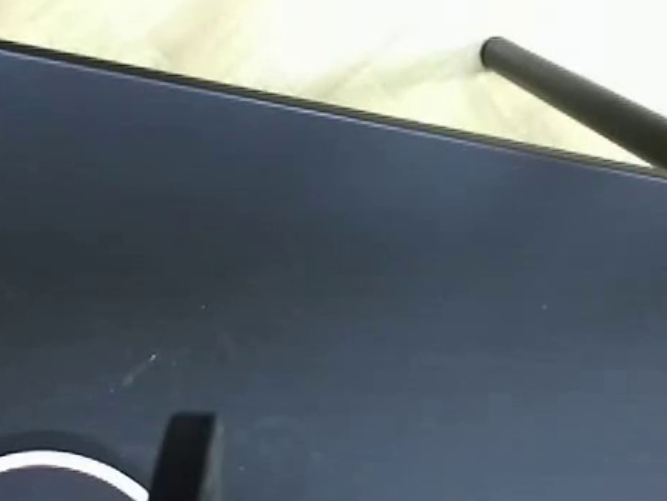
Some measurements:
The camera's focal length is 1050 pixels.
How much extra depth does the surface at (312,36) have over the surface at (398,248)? approximately 0.787 m
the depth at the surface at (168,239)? approximately 0.500 m
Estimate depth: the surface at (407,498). approximately 0.577 m
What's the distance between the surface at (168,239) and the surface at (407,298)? approximately 0.124 m
